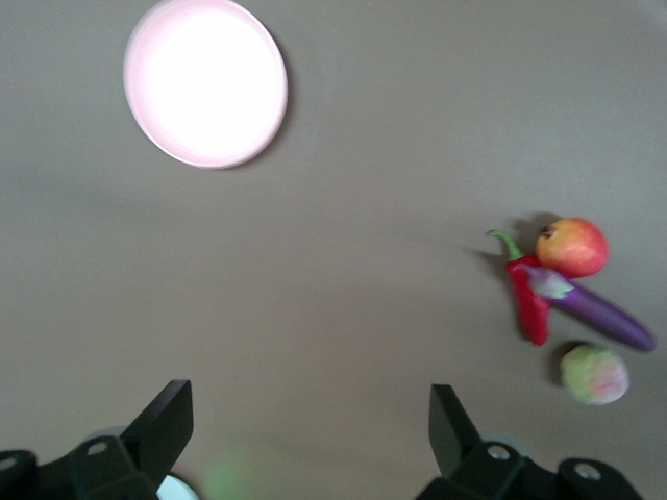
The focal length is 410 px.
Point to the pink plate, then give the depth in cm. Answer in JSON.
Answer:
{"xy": [205, 83], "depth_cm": 50.5}

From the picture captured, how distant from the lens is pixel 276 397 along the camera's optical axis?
619 mm

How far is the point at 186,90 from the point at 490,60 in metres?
0.38

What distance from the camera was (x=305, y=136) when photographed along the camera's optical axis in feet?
1.72

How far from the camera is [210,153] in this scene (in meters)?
0.52

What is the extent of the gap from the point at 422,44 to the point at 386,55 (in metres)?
0.05

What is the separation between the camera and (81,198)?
0.56 metres

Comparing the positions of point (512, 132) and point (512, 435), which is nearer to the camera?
point (512, 132)

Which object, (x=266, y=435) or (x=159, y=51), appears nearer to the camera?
(x=159, y=51)

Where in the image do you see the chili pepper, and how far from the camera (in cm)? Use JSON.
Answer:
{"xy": [530, 302], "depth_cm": 52.8}

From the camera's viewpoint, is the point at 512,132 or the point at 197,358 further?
the point at 197,358

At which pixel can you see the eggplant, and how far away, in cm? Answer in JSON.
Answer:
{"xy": [600, 308], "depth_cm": 50.6}

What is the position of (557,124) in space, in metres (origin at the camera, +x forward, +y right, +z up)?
(0.509, 0.280, 0.165)

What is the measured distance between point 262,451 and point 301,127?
1.644 ft

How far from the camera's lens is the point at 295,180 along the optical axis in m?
0.54

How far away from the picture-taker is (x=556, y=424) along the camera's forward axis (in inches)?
24.07

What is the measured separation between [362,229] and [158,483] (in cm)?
44.4

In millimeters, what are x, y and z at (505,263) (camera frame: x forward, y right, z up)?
(552, 232, -12)

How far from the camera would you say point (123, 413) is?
0.64m

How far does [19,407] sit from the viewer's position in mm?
643
